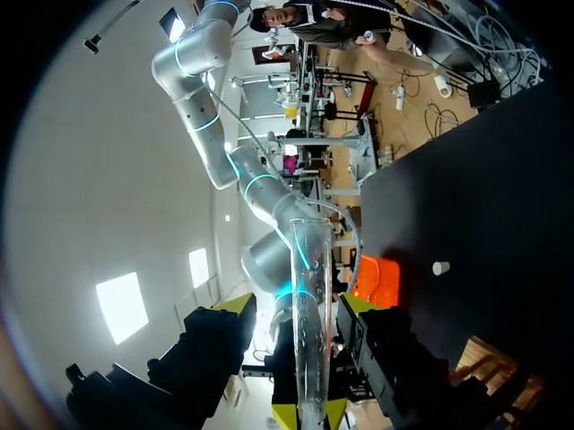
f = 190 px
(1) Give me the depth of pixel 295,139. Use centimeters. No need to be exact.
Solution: around 214 cm
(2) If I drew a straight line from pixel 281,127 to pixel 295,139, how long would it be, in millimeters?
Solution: around 3725 mm
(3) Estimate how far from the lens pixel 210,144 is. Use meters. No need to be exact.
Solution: around 0.47 m
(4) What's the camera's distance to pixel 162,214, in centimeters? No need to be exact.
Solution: around 203 cm
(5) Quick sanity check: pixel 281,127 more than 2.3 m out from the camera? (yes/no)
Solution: yes
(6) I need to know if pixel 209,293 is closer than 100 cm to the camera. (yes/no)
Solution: no
